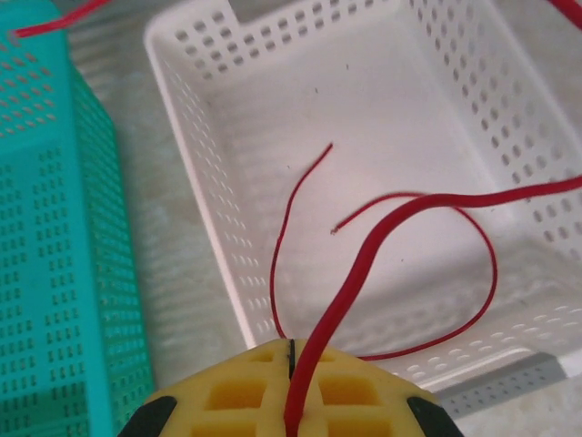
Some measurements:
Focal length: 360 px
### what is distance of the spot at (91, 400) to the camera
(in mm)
Approximately 181 mm.

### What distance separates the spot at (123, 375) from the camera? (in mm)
That's 231 mm.

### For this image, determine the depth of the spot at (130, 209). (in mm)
Somewhere near 315 mm.

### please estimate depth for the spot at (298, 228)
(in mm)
286 mm, roughly.

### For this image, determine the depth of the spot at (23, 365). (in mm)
The depth is 300 mm.

